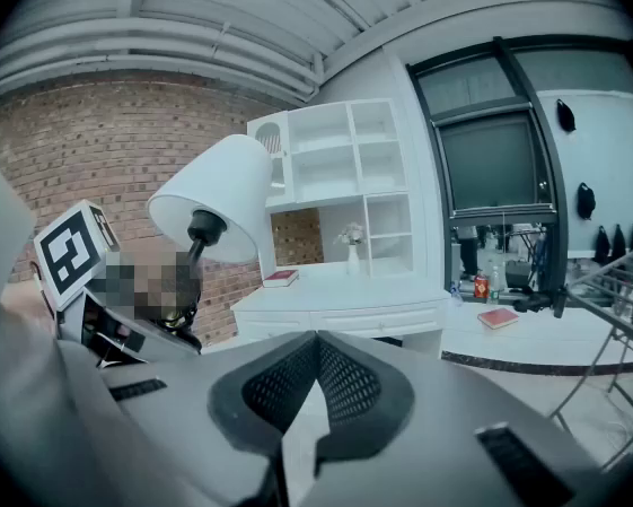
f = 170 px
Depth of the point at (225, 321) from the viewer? I'd estimate 114.4 centimeters.
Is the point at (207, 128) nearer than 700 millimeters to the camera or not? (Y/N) N
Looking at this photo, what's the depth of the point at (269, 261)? Estimated at 120.8 centimeters.
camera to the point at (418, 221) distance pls I'd say 103.7 centimeters.
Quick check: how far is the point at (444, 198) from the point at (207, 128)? That's roughly 188.6 centimeters.
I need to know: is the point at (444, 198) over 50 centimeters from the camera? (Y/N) Y
